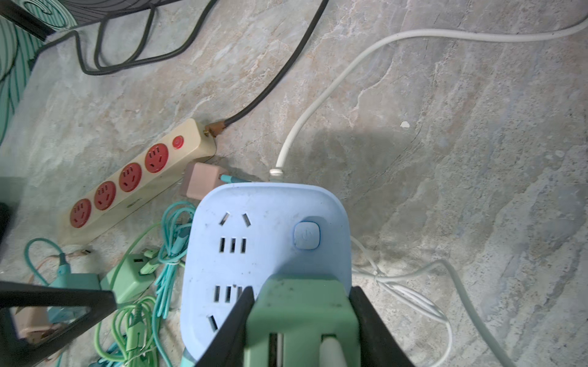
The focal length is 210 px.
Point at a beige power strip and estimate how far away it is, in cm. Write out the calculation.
Pixel: (133, 180)
Opposite edges: (59, 239), (204, 134)
Size in pixels = sqrt((204 - 59)^2 + (239 - 134)^2) = 179 px
Real size: about 24.2 cm
Distance from the camera = focal length * real size / size in pixels = 210 * 24.2 / 179 = 28.4 cm
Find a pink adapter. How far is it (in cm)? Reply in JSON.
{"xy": [200, 179], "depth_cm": 24.2}
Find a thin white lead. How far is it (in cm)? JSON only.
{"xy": [329, 350], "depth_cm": 6.5}
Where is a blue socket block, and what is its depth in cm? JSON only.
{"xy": [264, 222], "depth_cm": 12.0}
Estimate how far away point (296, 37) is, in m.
0.288
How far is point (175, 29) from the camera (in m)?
0.365
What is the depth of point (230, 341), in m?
0.065
